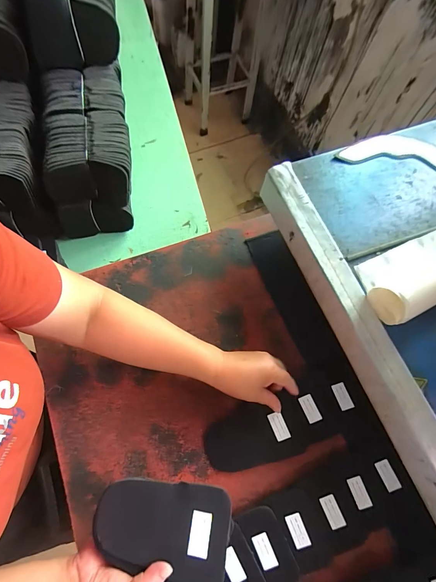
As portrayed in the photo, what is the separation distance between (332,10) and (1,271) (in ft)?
5.26

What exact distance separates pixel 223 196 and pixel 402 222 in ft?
4.45

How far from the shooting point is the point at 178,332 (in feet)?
1.32

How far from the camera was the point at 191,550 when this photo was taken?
26.0 centimetres

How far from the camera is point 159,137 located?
0.77m

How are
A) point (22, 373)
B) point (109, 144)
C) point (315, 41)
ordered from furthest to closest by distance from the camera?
point (315, 41) > point (109, 144) > point (22, 373)

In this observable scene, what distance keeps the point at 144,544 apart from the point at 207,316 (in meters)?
0.33

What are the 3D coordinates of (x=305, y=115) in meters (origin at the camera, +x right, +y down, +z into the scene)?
(0.400, -0.824, 1.610)

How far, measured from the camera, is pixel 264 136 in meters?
1.79

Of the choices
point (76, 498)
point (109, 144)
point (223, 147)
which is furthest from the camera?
point (223, 147)

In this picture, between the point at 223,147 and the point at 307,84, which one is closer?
the point at 307,84

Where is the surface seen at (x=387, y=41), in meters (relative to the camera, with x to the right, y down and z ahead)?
(0.548, -0.810, 1.185)

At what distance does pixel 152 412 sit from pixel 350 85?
1481mm

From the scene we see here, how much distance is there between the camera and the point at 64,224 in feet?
1.88

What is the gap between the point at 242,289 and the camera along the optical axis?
0.52 m

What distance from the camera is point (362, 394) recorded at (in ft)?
1.52

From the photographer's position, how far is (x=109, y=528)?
25.9 centimetres

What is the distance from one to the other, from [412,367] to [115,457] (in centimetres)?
42.2

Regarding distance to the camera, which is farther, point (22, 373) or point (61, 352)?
point (61, 352)

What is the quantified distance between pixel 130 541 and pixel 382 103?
5.024ft

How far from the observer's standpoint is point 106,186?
0.53 metres

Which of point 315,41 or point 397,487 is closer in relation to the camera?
point 397,487

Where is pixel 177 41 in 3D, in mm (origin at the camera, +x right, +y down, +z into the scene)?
(-254, -1337, 1784)
